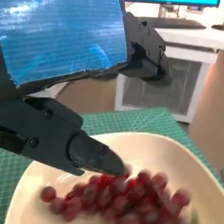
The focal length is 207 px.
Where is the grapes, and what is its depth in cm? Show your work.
Pixel: (118, 198)
Edges: (41, 200), (189, 200)
Apparent size = 189 − 41 = 148 px
Actual size ≈ 16.8 cm
Depth = focal length × actual size ÷ apparent size = 207 × 16.8 ÷ 148 = 23.5 cm
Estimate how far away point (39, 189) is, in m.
0.238
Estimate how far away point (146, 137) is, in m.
0.306
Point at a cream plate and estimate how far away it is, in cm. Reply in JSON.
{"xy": [208, 178], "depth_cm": 26.0}
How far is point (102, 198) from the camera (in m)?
0.226
